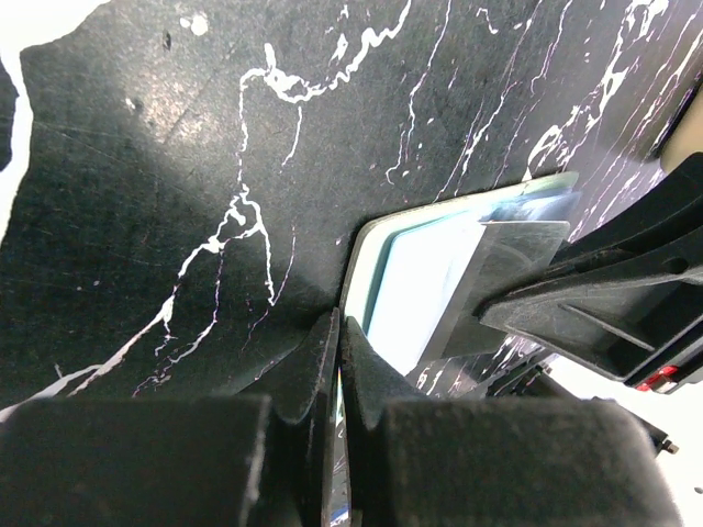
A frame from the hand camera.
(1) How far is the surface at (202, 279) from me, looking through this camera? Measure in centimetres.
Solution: 10 centimetres.
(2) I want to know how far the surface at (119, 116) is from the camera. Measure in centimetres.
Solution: 7 centimetres.
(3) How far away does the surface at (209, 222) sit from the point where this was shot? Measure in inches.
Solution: 4 inches.
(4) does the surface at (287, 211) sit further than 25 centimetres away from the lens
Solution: No.
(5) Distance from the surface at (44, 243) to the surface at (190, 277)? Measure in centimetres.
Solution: 3 centimetres.
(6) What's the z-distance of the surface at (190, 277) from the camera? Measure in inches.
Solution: 4 inches.
